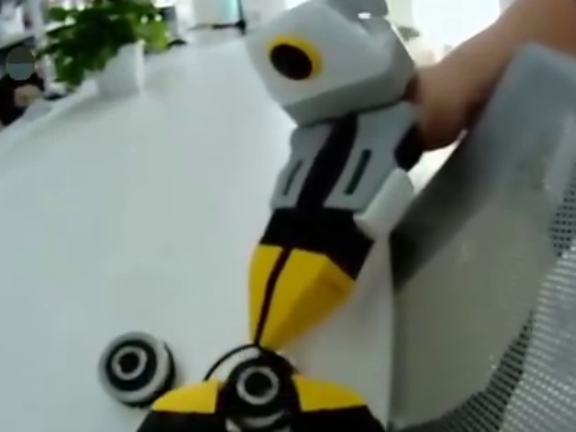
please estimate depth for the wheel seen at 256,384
around 4.7 in
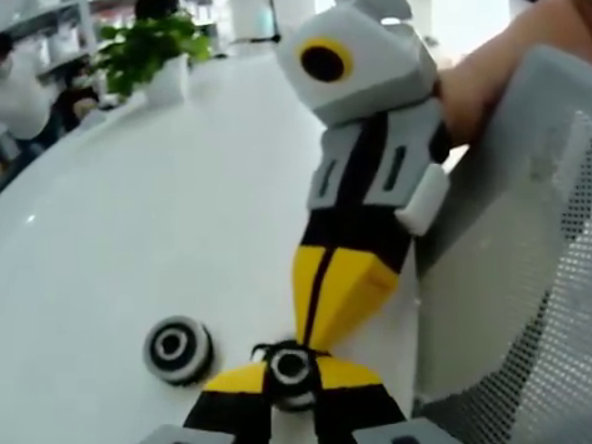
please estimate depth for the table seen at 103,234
around 9.5 in
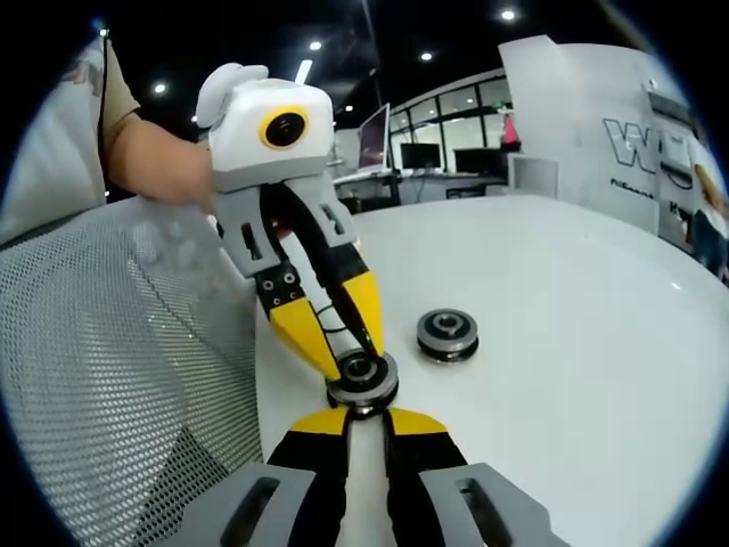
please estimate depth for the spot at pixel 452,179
around 73.6 in
